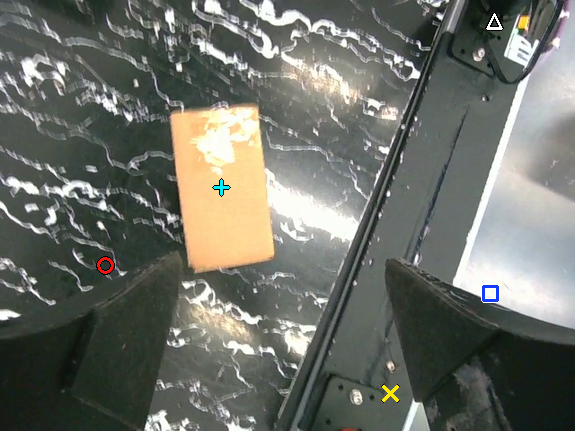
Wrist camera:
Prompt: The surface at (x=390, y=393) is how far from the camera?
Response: approximately 408 millimetres

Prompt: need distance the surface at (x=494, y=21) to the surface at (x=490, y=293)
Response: approximately 347 millimetres

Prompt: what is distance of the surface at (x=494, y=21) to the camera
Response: approximately 442 millimetres

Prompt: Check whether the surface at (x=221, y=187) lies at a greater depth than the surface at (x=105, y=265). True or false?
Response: false

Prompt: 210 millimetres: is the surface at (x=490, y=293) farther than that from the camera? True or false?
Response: true

